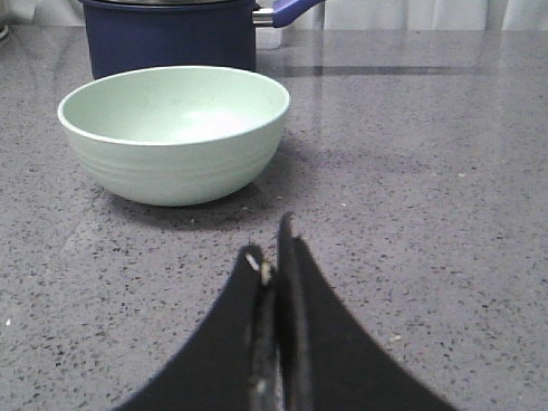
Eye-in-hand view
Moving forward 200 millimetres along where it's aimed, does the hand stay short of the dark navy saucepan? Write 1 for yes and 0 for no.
1
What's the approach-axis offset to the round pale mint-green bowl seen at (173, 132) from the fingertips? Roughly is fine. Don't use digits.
two hundred sixty-five millimetres
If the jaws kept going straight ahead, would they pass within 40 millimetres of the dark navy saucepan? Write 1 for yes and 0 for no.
0
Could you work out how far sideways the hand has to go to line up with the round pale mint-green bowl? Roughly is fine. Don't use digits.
left by sixty-nine millimetres
